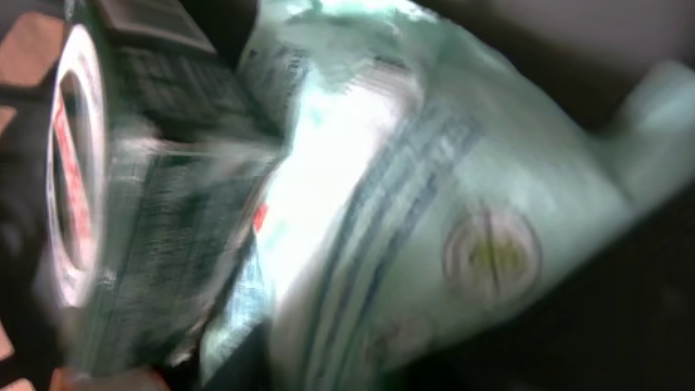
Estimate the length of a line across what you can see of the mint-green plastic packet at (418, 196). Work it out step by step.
Real size ≈ 6.9 cm
Edges: (267, 201), (680, 189)
Apparent size = √((680 - 267)² + (201 - 189)²) = 413 px
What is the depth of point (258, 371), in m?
0.073
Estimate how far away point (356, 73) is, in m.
0.063
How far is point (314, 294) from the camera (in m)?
0.068
